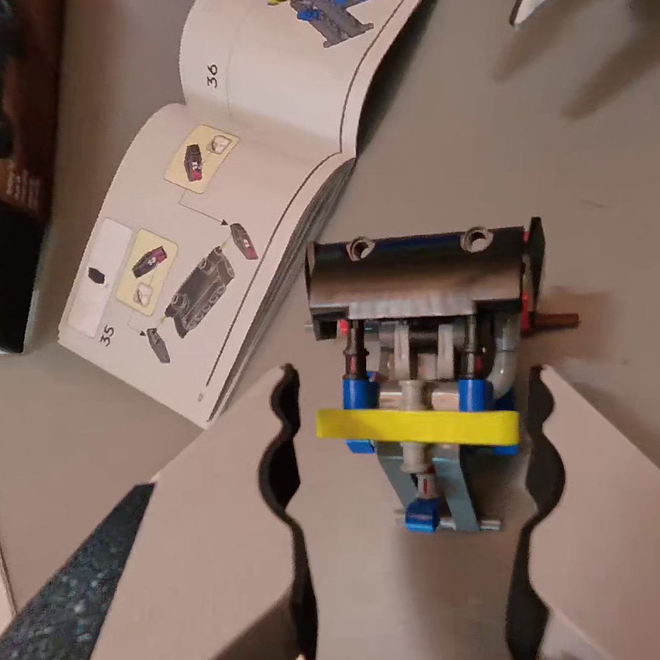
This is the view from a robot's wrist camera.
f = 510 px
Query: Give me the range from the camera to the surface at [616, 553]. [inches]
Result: 2.6
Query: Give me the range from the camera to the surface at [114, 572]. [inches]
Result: 3.0
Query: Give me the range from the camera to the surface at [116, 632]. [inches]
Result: 2.6
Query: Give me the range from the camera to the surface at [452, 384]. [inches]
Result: 5.2
